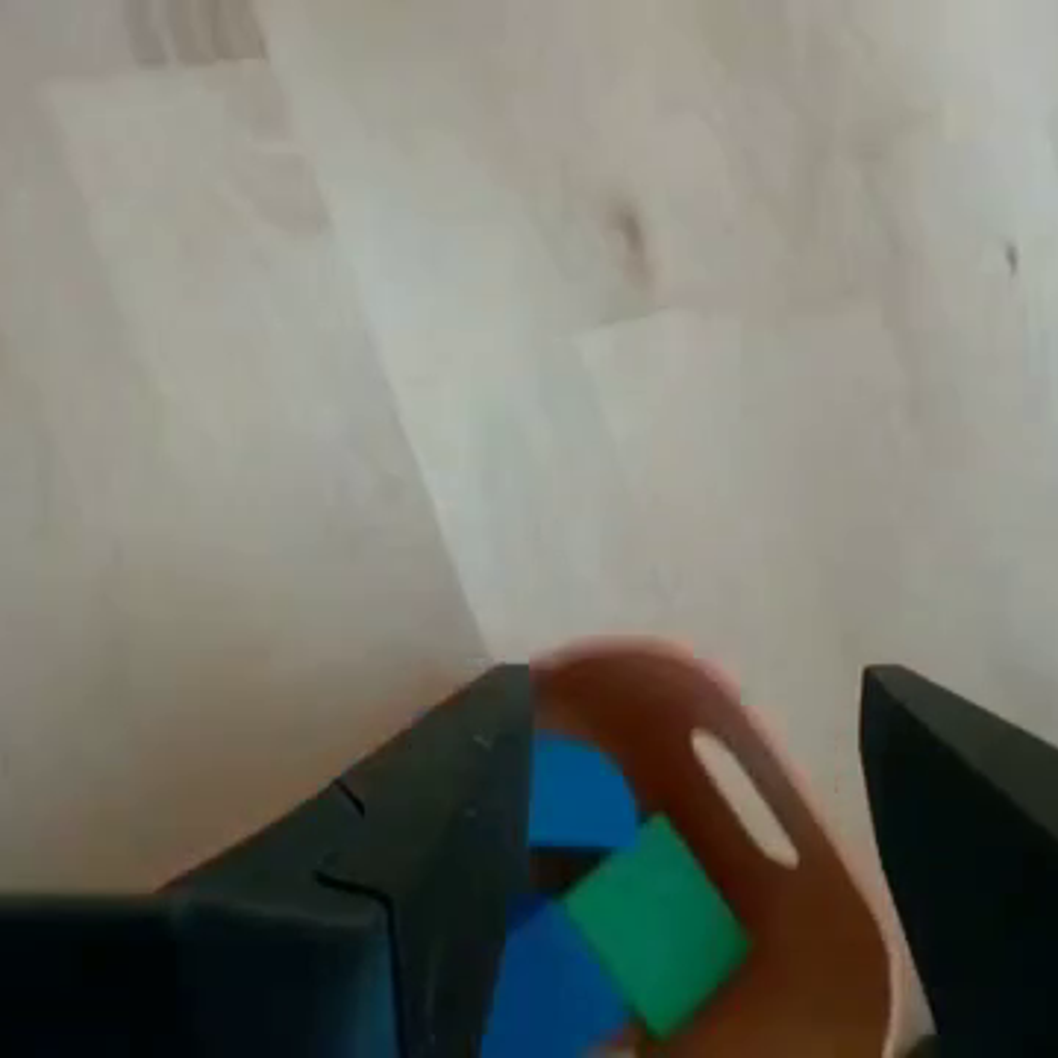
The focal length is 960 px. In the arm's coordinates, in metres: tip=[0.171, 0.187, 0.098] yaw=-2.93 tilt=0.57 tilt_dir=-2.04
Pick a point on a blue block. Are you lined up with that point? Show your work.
Blue block: pixel (583, 809)
Where the gripper would land: (459, 652)
Offset right in the picture ≈ 0.015 m
Offset up in the picture ≈ -0.029 m
Picture right, in the arm's axes = (cos(yaw), sin(yaw)) = (cos(-2.93), sin(-2.93)) = (-0.978, -0.210)
Picture up, in the arm's axes = (-sin(yaw), cos(yaw)) = (0.210, -0.978)
Move = offset right × picture right + offset up × picture up = 0.015 × (-0.978, -0.210) + (-0.029) × (0.210, -0.978) = (-0.021, 0.025) m
Target = tip + move = (0.171, 0.187) + (-0.021, 0.025) = (0.150, 0.212) m
Distance to move = √((-0.021)² + 0.025²) = 0.033 m
Lined up (within 0.02 m)? 0.033 ≥ 0.02, so no
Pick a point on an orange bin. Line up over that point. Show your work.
Orange bin: pixel (812, 1000)
Where the gripper would land: (459, 652)
Offset right in the picture ≈ 0.061 m
Offset up in the picture ≈ -0.068 m
Picture right, in the arm's axes = (cos(yaw), sin(yaw)) = (cos(-2.93), sin(-2.93)) = (-0.978, -0.210)
Picture up, in the arm's axes = (-sin(yaw), cos(yaw)) = (0.210, -0.978)
Move = offset right × picture right + offset up × picture up = 0.061 × (-0.978, -0.210) + (-0.068) × (0.210, -0.978) = (-0.074, 0.054) m
Target = tip + move = (0.171, 0.187) + (-0.074, 0.054) = (0.097, 0.241) m
Distance to move = √((-0.074)² + 0.054²) = 0.092 m
Lined up before the move (within 0.02 m)? 0.092 ≥ 0.02, so no
